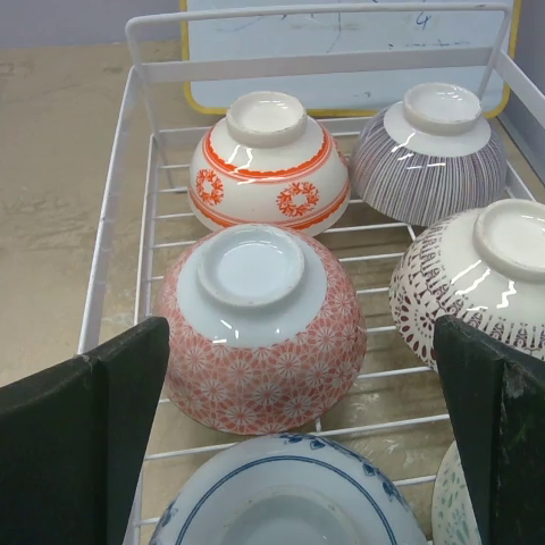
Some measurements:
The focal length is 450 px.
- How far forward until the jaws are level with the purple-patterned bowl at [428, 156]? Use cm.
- Approximately 14.9 cm.
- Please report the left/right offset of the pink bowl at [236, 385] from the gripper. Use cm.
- Close to 2.7 cm to the left.
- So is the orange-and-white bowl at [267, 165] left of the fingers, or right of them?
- Should be left.
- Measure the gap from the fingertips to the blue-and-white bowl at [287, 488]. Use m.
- I estimate 0.055 m.
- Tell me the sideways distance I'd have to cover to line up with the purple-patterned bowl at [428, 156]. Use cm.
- Close to 7.8 cm to the right.
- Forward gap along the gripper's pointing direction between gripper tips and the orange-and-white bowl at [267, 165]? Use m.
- 0.134 m or so.
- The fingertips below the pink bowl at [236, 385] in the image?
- No.
